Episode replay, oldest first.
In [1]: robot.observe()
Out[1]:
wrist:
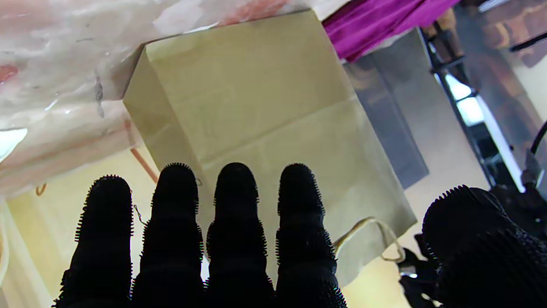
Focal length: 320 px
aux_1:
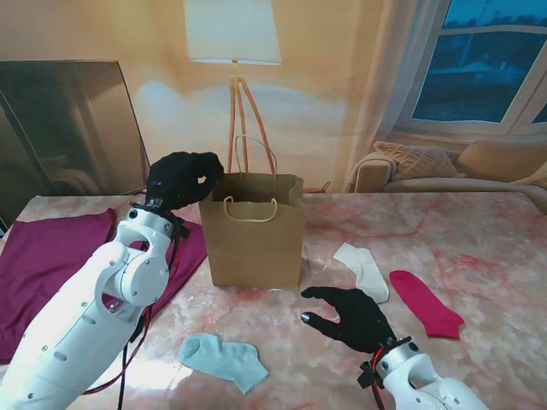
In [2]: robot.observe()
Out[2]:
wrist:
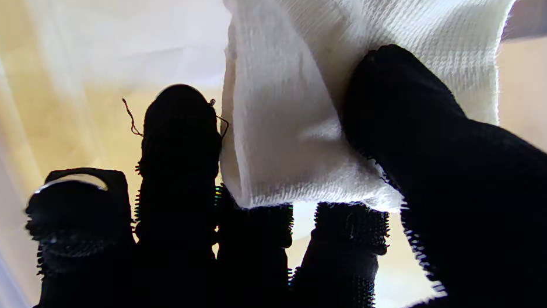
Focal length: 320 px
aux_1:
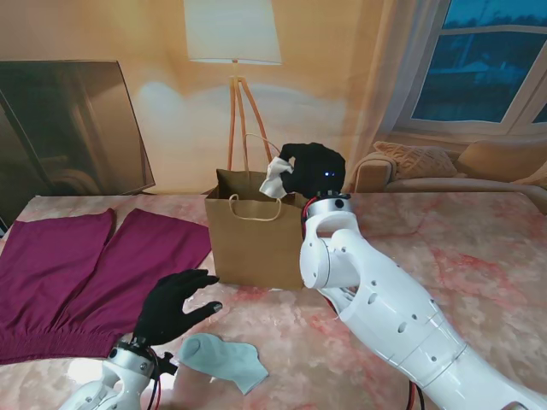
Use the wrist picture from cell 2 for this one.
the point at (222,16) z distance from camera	36 cm
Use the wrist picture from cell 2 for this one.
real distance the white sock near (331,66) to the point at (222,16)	31 cm
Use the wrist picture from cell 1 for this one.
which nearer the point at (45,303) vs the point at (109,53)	the point at (109,53)
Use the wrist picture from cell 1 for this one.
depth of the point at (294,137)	31 cm
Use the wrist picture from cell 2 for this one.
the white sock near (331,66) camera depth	9 cm
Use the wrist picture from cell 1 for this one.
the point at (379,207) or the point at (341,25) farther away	the point at (341,25)
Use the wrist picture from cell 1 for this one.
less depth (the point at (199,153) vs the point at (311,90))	the point at (199,153)
